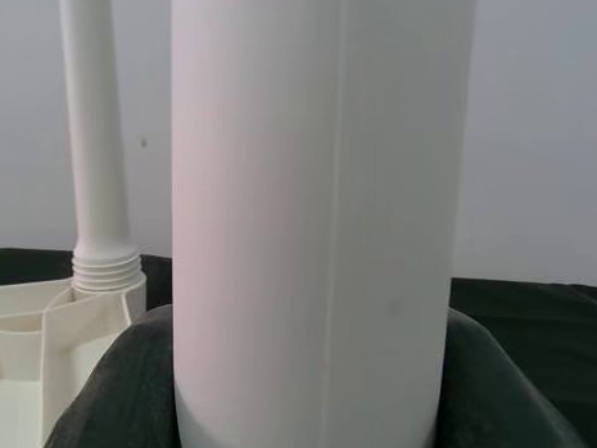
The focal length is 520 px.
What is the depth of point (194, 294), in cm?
6.1
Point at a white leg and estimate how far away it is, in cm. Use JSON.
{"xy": [321, 80], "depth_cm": 5.4}
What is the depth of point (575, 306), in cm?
44.2
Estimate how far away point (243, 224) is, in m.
0.057
